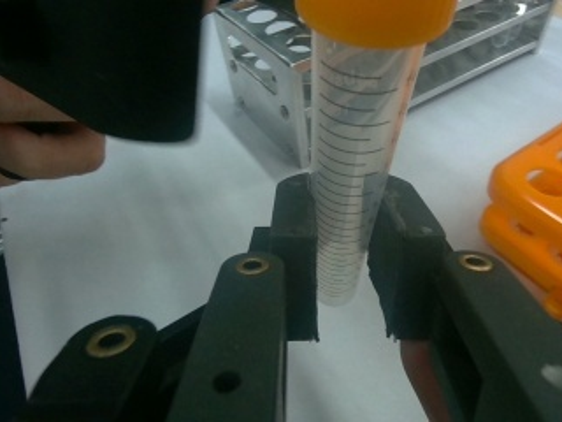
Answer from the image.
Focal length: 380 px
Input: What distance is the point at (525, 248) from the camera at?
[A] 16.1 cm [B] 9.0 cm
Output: A
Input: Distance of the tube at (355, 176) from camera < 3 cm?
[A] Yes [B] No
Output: B
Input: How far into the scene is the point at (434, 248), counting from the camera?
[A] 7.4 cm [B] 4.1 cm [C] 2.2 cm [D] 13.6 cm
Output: A
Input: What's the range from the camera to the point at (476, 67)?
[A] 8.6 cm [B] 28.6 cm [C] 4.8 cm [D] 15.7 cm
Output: B
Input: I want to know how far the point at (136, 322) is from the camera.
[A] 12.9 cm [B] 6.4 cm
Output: B
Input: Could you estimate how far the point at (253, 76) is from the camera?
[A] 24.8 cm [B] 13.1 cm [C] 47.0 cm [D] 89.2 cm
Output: A
